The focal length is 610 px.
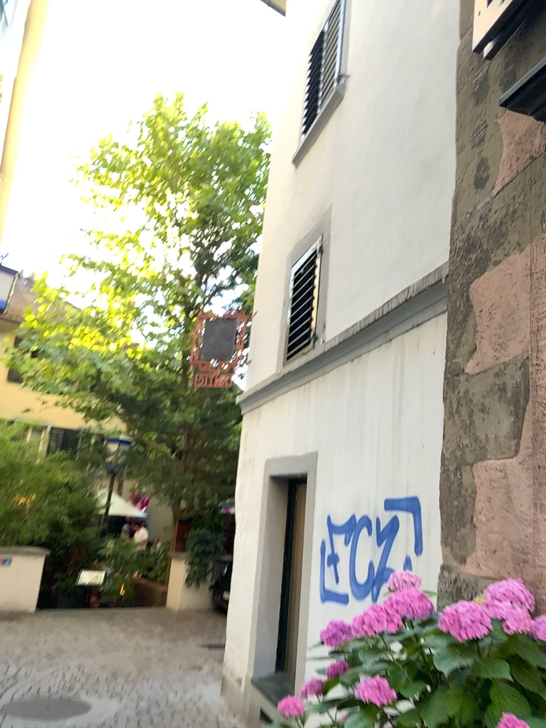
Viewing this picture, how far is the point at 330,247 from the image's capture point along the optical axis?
493 centimetres

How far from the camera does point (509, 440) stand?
1812 mm

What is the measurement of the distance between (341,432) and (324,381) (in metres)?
0.54

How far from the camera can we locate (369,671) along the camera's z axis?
147 cm

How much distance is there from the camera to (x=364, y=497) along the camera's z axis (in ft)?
11.5

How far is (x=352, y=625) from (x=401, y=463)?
1.73 meters

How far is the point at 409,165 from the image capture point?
3.61 metres

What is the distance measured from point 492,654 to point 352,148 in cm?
409

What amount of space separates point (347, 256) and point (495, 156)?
2.29 m

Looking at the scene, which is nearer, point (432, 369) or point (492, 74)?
point (492, 74)

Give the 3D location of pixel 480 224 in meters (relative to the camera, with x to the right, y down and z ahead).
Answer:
(0.76, -0.48, 2.21)

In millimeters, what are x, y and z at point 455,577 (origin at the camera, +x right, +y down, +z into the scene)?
(587, 708, 1950)

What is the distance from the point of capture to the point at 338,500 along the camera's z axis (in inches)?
153

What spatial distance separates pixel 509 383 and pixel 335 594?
90.4 inches

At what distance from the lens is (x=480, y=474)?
74.9 inches

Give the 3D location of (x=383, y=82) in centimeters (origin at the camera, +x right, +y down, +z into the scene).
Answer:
(78, -190, 422)

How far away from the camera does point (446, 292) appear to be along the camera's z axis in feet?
7.71

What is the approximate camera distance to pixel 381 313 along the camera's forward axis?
11.3 ft

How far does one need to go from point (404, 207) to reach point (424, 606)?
2544 mm
